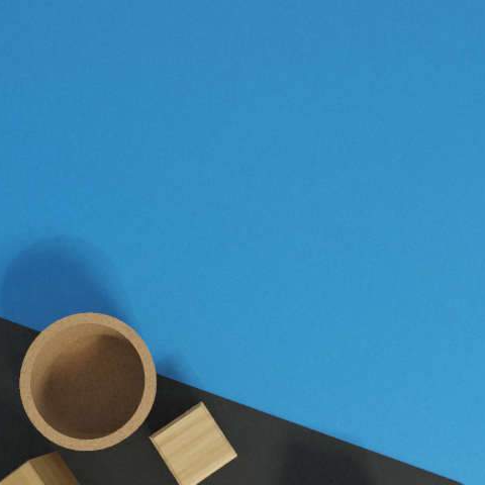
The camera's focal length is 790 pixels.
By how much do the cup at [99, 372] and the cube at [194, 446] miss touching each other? 0.006 metres.
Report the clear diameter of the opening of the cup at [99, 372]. 0.048 metres.
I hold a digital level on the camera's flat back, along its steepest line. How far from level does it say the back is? 13°.
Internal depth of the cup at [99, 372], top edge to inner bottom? 0.040 metres.
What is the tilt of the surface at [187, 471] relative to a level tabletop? 0°.
